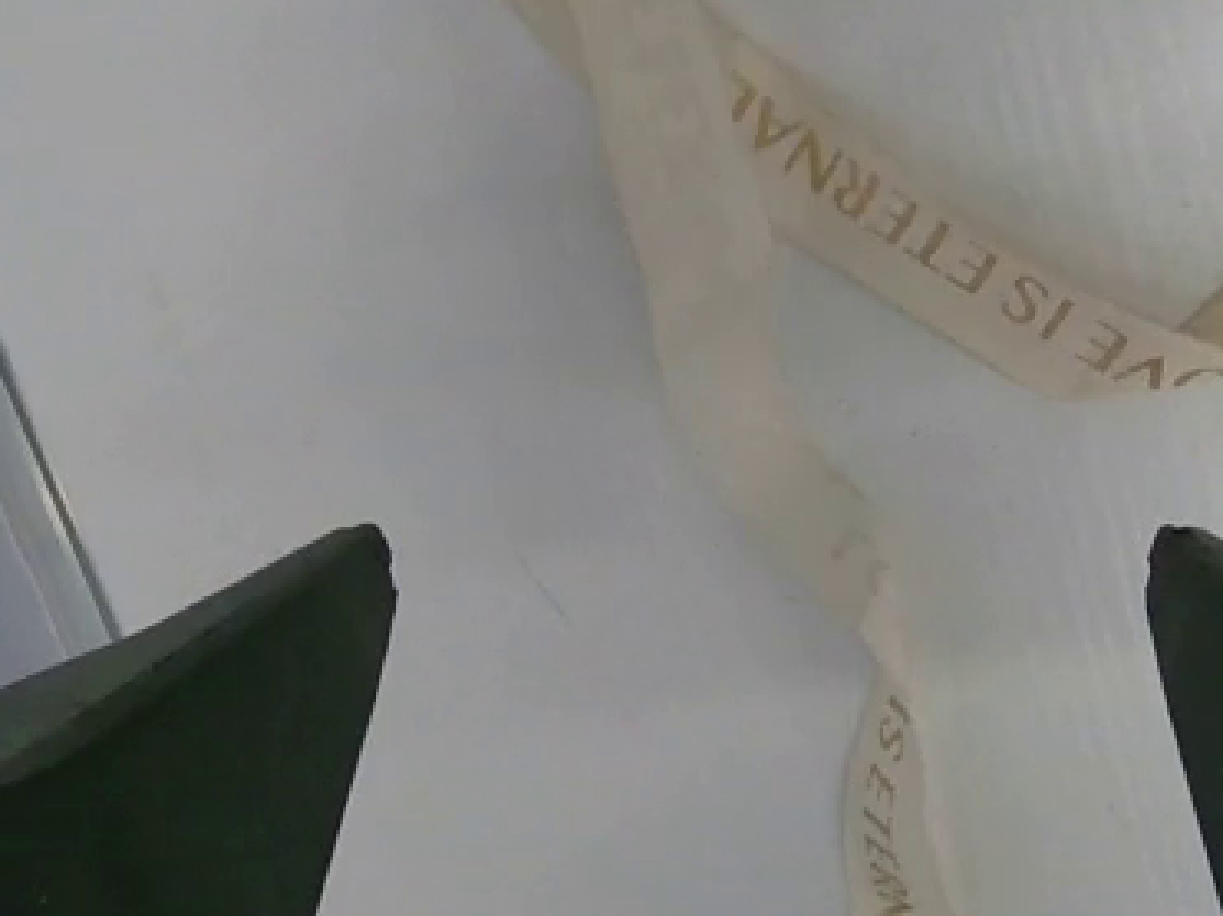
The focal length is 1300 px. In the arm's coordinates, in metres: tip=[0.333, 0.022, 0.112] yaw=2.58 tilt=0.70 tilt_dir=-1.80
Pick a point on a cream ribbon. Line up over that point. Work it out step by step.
Cream ribbon: at (723, 146)
Where the gripper would land: (906, 382)
Error right in the image ≈ -0.035 m
Error up in the image ≈ 0.042 m
Image right, in the arm's axes = (cos(yaw), sin(yaw)) = (cos(2.58), sin(2.58)) = (-0.846, 0.533)
Image up, in the arm's axes = (-sin(yaw), cos(yaw)) = (-0.533, -0.846)
Move = error right · image right + error up · image up = -0.035 · (-0.846, 0.533) + 0.042 · (-0.533, -0.846) = (0.007, -0.054) m
Goal = tip + move = (0.333, 0.022) + (0.007, -0.054) = (0.340, -0.032) m
Length of the move = √(0.007² + (-0.054)²) = 0.054 m
Lined up to begin with (within 0.02 m)? 0.054 ≥ 0.02, so no
